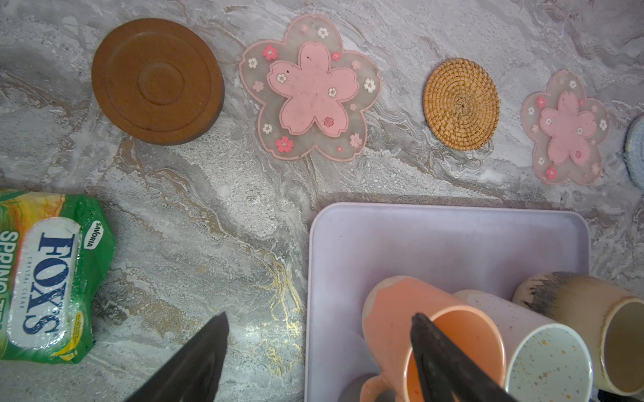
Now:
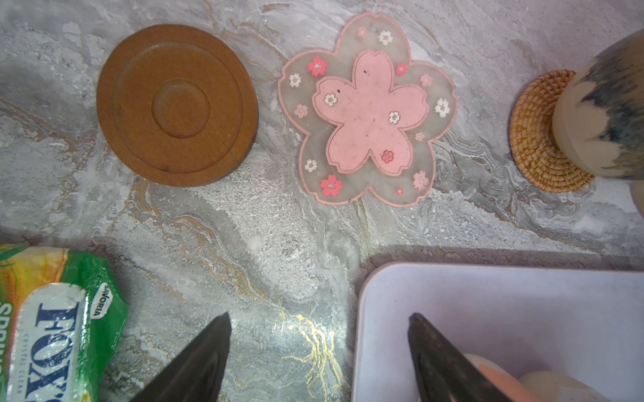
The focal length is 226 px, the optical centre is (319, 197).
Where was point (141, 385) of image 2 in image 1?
[126, 313]
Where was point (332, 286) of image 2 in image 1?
[288, 225]
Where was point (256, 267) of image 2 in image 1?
[225, 211]
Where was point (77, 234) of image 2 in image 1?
[72, 184]
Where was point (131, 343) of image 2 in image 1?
[118, 276]
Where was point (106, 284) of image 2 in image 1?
[97, 222]
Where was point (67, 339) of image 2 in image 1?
[65, 263]
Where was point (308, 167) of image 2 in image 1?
[265, 129]
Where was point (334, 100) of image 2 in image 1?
[285, 79]
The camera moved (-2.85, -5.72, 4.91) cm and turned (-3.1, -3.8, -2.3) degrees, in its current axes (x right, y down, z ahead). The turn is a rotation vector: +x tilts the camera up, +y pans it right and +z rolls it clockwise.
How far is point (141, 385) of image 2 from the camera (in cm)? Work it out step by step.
Match in image 1: (126, 313)
Lens distortion: small, but non-square pixels can throw off triangulation
Estimated depth ≈ 17.7 cm
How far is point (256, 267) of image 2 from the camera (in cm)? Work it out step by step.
Match in image 1: (225, 211)
Lens distortion: small
With the camera's turn undone = (225, 211) rotated by (3.1, 3.8, 2.3) degrees = (242, 195)
Shift in y = 195 - 267 = -72 px
Pixels from centre = 195 - 197 = -2 px
Depth = (focal length · move down - pixels from centre · move ahead) / shift = (226 · (-5.72) - (-2) · 4.91) / (-72) = (-1292.72 - (-9.82)) / (-72) = -1282.9 / (-72) = 17.8 cm
